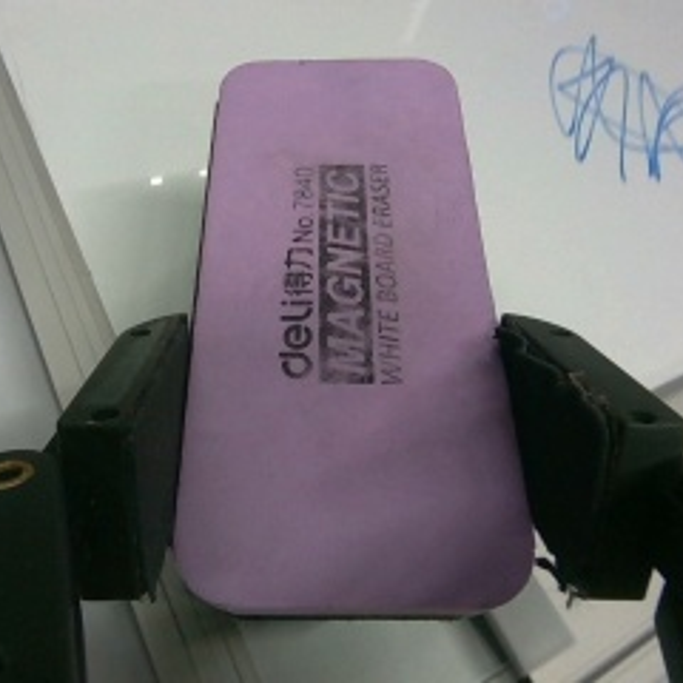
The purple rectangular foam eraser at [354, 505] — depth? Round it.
0.09 m.
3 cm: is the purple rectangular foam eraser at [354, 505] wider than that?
Yes.
